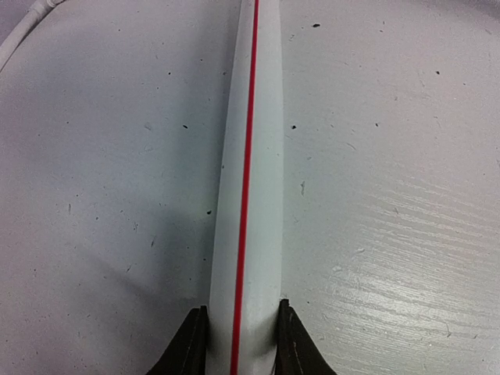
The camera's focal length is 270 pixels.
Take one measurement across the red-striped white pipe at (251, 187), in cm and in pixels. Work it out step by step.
True span ≈ 2.7 cm
Edges: (220, 185), (282, 190)
Span in the image = √((282 - 220)² + (190 - 185)²) = 62 px
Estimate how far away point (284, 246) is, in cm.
10.7
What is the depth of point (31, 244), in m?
0.13
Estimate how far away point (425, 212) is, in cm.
10.0
